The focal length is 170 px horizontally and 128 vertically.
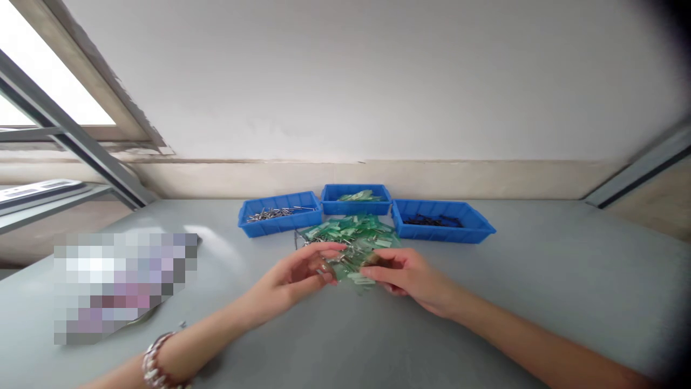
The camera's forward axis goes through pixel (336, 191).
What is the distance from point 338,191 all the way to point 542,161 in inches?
19.22

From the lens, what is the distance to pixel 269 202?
1.184 feet

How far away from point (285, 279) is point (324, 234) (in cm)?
14.1

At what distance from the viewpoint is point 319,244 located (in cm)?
19.8

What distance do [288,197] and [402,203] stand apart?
0.25 metres

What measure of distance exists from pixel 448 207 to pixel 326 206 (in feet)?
0.82

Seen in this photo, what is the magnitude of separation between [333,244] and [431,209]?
0.825 ft

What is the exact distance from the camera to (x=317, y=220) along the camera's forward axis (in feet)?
1.07

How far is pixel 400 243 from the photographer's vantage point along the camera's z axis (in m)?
0.28

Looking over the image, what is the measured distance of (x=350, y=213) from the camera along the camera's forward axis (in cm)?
35.8

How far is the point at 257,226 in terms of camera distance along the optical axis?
29.4 centimetres

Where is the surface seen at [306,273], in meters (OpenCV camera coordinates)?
(-0.038, 0.139, 0.211)

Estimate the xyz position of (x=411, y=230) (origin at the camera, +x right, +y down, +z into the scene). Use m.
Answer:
(0.130, 0.091, 0.286)

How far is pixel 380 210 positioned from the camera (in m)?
0.35

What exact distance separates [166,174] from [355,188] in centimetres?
47.7

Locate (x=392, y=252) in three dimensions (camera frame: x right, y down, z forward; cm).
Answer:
(6.8, 9.9, 20.3)

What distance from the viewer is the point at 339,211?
36.0 cm

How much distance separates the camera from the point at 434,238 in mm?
289
